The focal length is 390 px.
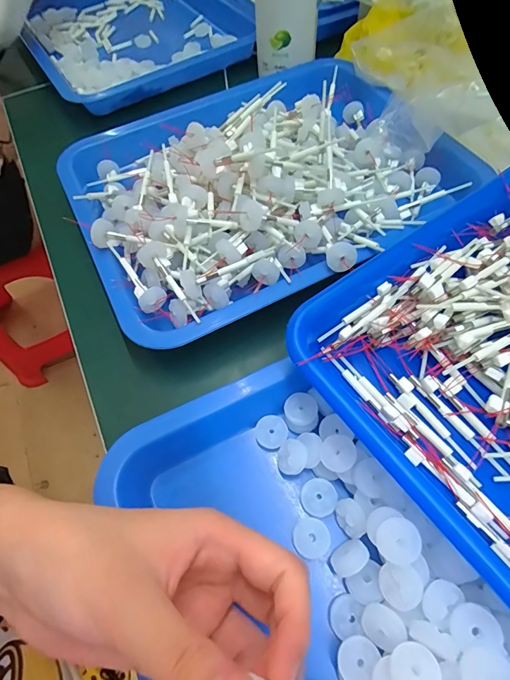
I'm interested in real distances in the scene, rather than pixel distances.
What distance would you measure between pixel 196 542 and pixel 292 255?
0.210 meters

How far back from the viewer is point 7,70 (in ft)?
1.797

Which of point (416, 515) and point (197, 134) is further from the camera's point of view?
point (197, 134)

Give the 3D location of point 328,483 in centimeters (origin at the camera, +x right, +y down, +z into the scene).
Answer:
(4.4, 8.6, 23.5)

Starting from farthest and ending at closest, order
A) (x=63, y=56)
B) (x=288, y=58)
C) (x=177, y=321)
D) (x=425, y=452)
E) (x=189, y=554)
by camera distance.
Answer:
(x=63, y=56) → (x=288, y=58) → (x=177, y=321) → (x=425, y=452) → (x=189, y=554)

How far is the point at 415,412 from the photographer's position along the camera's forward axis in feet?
0.726

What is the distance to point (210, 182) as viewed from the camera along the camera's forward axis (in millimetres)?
311

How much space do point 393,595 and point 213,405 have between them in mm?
136

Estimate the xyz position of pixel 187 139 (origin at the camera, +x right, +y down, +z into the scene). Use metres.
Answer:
(-0.058, -0.173, 0.339)

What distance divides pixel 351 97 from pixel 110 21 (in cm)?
42.2

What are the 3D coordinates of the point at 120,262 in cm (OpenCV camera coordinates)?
(-10.5, -6.1, 30.6)

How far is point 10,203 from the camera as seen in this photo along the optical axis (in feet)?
2.242

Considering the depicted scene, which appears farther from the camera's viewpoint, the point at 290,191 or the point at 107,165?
the point at 107,165

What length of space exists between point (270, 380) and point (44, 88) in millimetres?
522

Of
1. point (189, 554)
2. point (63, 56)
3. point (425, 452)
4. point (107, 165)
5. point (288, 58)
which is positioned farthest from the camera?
point (63, 56)

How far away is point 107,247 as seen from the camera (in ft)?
1.016

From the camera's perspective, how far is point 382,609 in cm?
19.5

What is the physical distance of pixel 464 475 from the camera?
198mm

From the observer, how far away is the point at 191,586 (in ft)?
0.566

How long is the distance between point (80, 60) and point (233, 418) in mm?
534

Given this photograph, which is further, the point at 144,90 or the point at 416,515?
the point at 144,90

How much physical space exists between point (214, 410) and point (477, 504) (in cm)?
14.8

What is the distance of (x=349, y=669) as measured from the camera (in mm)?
188
